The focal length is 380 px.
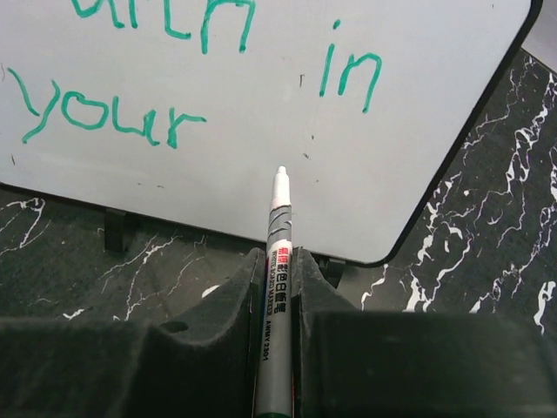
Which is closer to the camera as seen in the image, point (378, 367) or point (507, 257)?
point (378, 367)

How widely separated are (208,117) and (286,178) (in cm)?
7.4

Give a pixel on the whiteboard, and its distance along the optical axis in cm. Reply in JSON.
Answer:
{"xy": [218, 187], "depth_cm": 25.5}

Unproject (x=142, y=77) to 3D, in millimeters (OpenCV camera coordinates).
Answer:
(-77, -75, 218)

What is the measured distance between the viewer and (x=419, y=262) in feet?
1.092

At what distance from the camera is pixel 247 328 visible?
89 millimetres

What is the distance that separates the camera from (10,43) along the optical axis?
0.693ft

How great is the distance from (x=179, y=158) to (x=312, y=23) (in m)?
0.114

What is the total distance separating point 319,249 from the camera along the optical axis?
0.925 ft

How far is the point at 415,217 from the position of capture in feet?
0.874

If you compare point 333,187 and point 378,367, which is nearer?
point 378,367

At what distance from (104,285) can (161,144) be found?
0.113 meters

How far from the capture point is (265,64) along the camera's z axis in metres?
0.210

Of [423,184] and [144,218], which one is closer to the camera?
[423,184]

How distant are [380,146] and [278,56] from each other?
3.27 inches

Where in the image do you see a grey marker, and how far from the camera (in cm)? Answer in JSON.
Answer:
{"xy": [278, 227], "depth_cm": 15.5}

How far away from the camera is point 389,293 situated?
1.039ft

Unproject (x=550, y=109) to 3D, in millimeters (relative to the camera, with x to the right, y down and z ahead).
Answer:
(339, -124, 449)

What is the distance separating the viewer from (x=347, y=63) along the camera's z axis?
208mm
